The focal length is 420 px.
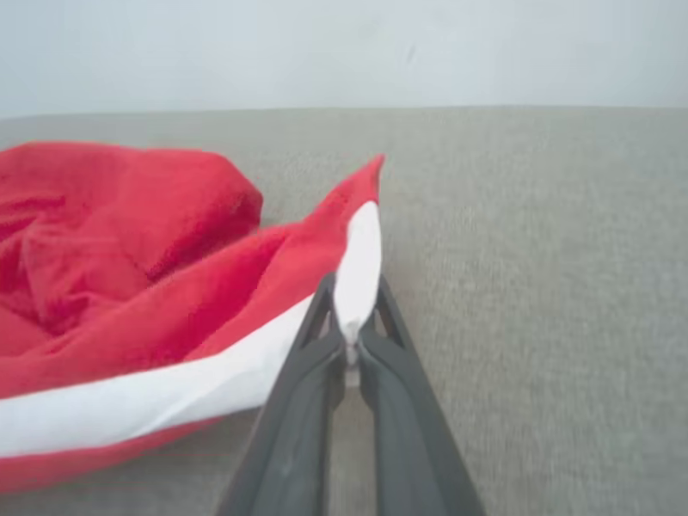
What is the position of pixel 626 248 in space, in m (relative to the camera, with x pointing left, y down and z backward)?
(-0.131, -0.005, -0.187)

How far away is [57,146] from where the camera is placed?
0.726 feet

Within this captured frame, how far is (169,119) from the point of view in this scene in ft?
1.406

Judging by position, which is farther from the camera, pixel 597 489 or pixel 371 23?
pixel 371 23

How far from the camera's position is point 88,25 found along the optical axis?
59.8 cm

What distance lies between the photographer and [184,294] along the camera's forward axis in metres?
0.158

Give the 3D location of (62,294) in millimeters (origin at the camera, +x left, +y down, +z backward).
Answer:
(117, 15, -179)

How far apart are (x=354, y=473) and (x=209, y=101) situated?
0.595 metres

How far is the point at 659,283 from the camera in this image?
16.9 cm

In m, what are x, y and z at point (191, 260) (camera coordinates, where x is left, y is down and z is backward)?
(0.070, 0.001, -0.198)

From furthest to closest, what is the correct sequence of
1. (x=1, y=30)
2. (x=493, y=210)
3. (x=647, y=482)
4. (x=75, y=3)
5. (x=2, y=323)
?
(x=1, y=30), (x=75, y=3), (x=493, y=210), (x=2, y=323), (x=647, y=482)

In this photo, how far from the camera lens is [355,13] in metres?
0.485

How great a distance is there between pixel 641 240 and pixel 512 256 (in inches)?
2.42

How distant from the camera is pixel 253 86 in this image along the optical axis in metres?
0.581

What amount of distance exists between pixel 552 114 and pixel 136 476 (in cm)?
33.2

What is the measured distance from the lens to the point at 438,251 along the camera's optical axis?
206 millimetres

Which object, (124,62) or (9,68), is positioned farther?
(9,68)

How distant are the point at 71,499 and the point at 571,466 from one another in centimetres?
17.8

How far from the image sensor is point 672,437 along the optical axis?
12.6 centimetres

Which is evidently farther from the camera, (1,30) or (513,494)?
(1,30)

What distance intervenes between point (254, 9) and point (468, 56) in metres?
0.260

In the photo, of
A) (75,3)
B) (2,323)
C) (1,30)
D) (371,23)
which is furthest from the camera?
(1,30)

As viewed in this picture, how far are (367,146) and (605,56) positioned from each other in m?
0.317
